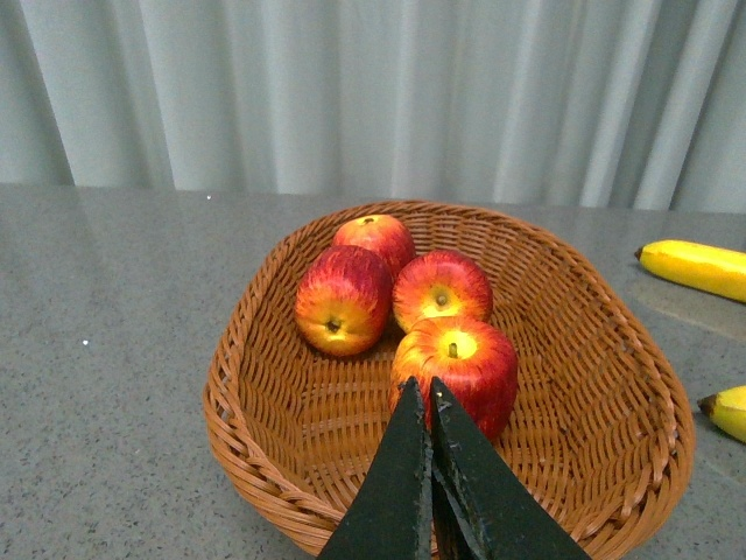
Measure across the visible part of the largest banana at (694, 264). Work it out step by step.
Actual size ≈ 3.9 cm
Edge pixels: (688, 285), (700, 244)
Size in the image = √((700 − 688)² + (285 − 244)²) = 43 px
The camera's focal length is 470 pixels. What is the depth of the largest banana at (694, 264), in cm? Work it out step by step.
Distance = focal length × actual size ÷ size in the image = 470 × 3.9 ÷ 43 = 42.6 cm
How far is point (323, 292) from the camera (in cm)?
29.4
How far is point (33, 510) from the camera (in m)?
0.234
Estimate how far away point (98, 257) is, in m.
0.478
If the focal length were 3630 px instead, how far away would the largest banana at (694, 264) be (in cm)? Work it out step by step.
Distance = focal length × actual size ÷ size in the image = 3630 × 3.9 ÷ 43 = 329.2 cm
